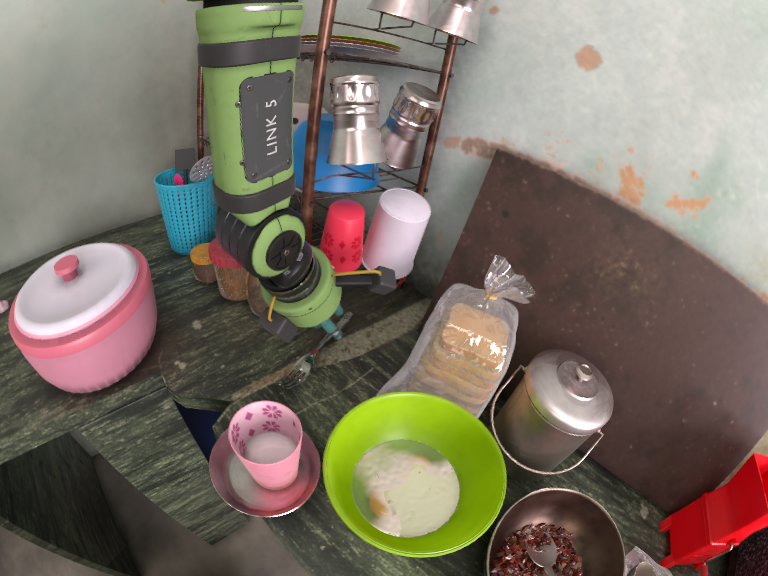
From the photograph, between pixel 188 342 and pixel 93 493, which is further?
pixel 93 493

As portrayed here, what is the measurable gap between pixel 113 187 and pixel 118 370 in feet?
1.77

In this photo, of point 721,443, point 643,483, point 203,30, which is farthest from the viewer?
point 643,483

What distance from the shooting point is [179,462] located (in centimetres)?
49.7

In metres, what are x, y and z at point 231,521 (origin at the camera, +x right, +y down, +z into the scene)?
(-0.456, 0.698, 0.770)

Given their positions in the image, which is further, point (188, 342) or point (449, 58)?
point (188, 342)

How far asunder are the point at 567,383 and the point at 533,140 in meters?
0.32

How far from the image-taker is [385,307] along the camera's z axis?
0.59m

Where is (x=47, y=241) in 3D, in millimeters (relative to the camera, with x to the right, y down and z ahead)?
(-815, -113, 522)

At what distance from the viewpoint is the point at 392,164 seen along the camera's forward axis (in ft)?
1.38

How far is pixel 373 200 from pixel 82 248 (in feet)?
1.79

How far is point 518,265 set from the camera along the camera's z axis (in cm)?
43.3

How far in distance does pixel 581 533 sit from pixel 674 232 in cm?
37.9

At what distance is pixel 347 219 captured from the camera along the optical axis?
412 mm

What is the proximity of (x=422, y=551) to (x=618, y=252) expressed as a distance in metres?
0.39

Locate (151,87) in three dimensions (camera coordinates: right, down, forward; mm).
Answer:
(-540, -466, 556)

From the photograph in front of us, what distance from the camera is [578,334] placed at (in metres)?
0.39

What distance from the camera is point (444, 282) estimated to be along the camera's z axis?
509 mm

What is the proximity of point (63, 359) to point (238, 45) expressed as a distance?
397 millimetres

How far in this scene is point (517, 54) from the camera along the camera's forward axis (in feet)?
1.18

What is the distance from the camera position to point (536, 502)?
0.30m

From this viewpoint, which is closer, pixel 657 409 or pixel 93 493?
pixel 657 409

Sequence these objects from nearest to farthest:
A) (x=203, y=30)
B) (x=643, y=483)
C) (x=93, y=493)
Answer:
(x=203, y=30), (x=643, y=483), (x=93, y=493)
